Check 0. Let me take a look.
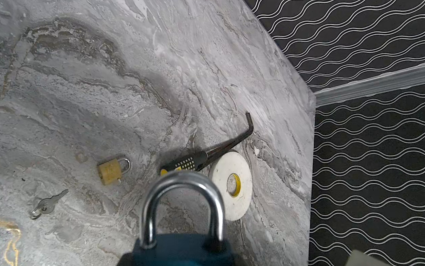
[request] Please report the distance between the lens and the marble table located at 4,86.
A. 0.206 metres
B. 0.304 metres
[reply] A
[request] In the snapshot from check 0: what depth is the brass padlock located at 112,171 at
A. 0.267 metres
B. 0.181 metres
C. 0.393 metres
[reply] A
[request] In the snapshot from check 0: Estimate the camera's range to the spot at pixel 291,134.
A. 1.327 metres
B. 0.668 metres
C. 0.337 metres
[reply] B
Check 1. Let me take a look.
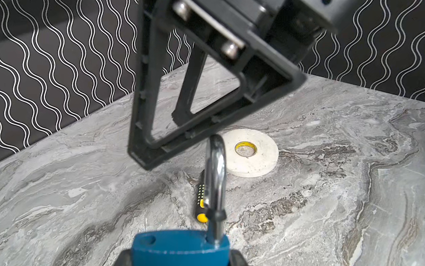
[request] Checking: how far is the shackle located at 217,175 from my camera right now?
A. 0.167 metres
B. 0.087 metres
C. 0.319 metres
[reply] B
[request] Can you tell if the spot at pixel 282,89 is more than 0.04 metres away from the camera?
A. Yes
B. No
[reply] A
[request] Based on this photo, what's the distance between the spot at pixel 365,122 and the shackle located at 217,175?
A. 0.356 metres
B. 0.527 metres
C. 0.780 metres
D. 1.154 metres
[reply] B
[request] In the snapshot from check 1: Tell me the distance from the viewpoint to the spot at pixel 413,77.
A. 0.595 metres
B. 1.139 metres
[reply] A
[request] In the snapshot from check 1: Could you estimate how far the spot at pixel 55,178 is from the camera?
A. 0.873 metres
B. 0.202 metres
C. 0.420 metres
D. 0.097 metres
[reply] C
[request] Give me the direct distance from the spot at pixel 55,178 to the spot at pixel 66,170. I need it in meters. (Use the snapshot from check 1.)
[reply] 0.025 metres
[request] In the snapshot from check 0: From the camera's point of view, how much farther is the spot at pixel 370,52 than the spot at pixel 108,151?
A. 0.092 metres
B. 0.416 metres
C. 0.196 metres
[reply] B
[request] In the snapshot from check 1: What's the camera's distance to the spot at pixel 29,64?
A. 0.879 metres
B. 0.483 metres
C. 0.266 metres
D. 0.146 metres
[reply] B
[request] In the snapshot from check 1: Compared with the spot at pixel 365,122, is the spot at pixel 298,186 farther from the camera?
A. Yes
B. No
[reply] B
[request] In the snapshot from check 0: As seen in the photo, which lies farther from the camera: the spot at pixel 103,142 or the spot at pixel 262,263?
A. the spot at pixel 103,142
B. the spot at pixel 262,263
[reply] B
